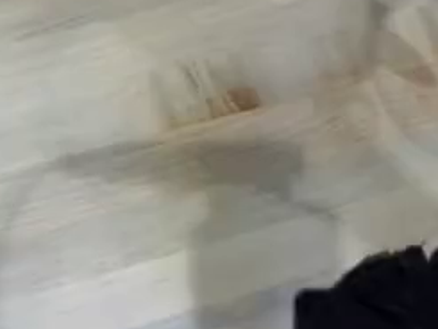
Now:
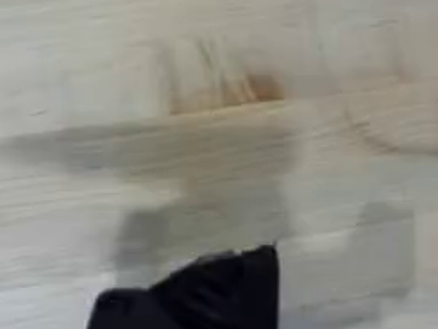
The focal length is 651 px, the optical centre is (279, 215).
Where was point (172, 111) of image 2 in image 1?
[169, 127]
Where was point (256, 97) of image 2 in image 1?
[238, 107]
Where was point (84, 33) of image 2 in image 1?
[90, 71]
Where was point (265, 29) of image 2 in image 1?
[239, 50]
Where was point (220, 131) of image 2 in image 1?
[211, 139]
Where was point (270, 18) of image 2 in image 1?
[243, 40]
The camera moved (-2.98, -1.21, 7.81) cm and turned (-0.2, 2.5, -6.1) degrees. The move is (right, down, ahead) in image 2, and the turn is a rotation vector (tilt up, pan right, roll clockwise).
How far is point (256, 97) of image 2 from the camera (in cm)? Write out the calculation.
In image 1: (238, 107)
Lens distortion: small
With the camera's turn undone = (238, 107) rotated by (0.2, -2.5, 6.1) degrees = (221, 99)
Shift in x = 221 - 256 = -35 px
Pixels from centre = 221 - 279 = -58 px
Depth = (focal length × move right - pixels from centre × move ahead) / shift = (651 × (-2.98) - (-58) × 7.81) / (-35) = (-1939.98 - (-452.98)) / (-35) = -1487 / (-35) = 42.5 cm
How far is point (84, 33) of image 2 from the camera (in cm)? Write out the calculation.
In image 1: (90, 71)
Lens distortion: small
With the camera's turn undone = (90, 71) rotated by (0.2, -2.5, 6.1) degrees = (76, 46)
Shift in y = 46 - 33 = 13 px
Pixels from centre = 46 - 215 = -169 px
Depth = (focal length × move down - pixels from centre × move ahead) / shift = (651 × (-1.21) - (-169) × 7.81) / 13 = (-787.71 - (-1319.89)) / 13 = 532.18 / 13 = 40.9 cm
